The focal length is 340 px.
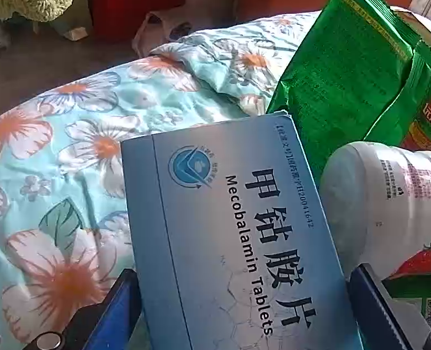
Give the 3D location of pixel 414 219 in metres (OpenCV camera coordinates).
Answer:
(0.079, 0.017, 0.118)

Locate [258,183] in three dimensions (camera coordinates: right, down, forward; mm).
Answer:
(15, 3, 122)

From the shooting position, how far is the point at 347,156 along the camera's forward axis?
0.14 metres

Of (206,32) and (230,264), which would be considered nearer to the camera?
(230,264)

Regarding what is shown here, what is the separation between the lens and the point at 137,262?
112mm

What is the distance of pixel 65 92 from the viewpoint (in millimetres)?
224

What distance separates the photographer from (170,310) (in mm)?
104

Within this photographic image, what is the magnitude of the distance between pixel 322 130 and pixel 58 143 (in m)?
0.16

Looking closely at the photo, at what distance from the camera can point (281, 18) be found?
322mm

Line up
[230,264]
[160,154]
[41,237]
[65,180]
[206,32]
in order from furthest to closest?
[206,32] → [65,180] → [41,237] → [160,154] → [230,264]

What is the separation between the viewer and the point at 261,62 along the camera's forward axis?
259mm

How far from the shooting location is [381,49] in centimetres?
16.9

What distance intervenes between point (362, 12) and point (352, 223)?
0.394ft

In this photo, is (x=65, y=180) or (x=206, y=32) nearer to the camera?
(x=65, y=180)

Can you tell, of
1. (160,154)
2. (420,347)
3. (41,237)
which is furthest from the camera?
(41,237)

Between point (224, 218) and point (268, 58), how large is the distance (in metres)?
0.19

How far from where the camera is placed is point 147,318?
104mm

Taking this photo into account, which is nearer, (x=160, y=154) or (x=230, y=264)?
(x=230, y=264)

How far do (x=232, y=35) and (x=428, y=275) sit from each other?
242 mm

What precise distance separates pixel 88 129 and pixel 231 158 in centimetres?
11.8

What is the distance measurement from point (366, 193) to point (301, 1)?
0.87m

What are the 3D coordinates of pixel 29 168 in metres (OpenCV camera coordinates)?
(-0.108, -0.004, 0.176)

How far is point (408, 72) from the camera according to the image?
0.580ft
